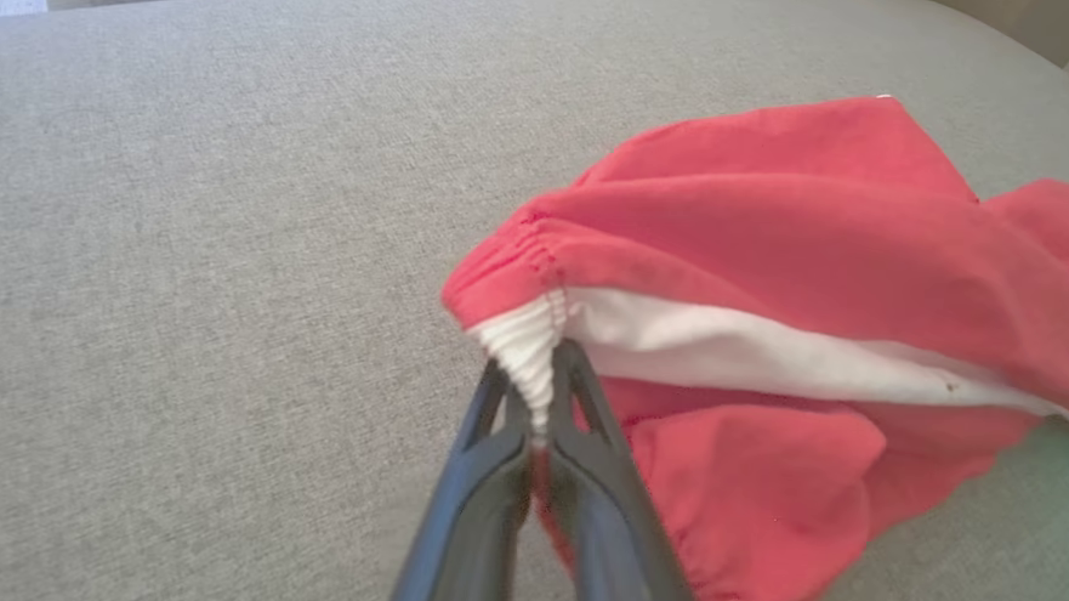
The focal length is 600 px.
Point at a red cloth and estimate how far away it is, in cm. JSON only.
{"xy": [803, 254], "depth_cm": 12.7}
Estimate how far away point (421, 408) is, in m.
0.176
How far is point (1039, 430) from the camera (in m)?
0.233
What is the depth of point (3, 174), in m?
0.200
